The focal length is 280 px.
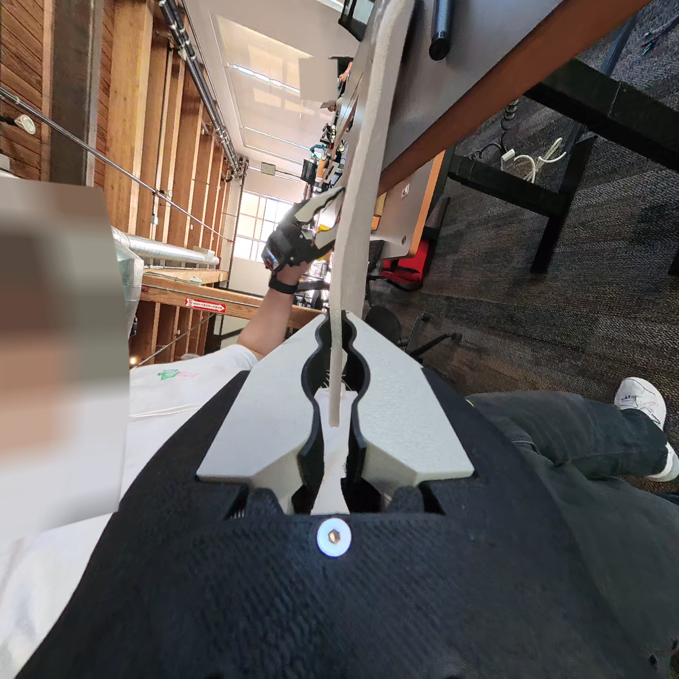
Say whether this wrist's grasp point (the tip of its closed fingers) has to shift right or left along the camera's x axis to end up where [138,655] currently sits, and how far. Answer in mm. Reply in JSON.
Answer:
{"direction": "left", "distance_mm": 25}

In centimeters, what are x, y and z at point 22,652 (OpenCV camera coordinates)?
(-17.6, 17.4, 15.8)

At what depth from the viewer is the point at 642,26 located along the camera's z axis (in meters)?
1.078

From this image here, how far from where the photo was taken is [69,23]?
250.9cm

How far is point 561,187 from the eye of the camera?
4.129ft

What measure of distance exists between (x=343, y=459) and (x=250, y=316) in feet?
11.628

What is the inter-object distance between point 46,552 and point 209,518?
0.824ft

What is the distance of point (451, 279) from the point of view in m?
1.960

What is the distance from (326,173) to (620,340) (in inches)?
163.98

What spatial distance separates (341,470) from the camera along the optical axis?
0.295 metres

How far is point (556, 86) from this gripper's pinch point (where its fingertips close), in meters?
0.831

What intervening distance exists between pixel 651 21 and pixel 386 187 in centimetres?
157.7

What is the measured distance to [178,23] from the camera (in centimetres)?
379.2

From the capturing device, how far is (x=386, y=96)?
0.122 m

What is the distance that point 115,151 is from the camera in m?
3.599

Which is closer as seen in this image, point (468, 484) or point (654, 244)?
point (468, 484)

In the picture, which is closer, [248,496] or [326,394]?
[248,496]

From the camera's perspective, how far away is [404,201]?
118.5cm

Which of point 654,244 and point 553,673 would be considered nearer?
point 553,673

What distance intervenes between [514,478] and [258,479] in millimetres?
57

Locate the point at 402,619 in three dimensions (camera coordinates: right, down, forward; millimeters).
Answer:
(9, 41, 41)

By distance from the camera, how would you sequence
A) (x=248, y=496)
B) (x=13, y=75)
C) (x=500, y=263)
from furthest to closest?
(x=13, y=75)
(x=500, y=263)
(x=248, y=496)

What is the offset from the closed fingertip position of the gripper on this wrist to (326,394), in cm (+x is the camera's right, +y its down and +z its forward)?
(-1.7, 9.5, 26.5)

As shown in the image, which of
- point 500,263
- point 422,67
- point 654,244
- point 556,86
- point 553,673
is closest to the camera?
point 553,673

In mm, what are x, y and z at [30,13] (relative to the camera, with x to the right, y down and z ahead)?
(-2546, -2683, 2345)

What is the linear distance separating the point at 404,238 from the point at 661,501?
979 millimetres

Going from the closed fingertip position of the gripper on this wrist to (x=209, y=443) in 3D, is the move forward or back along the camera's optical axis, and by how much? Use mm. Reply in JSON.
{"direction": "back", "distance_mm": 82}
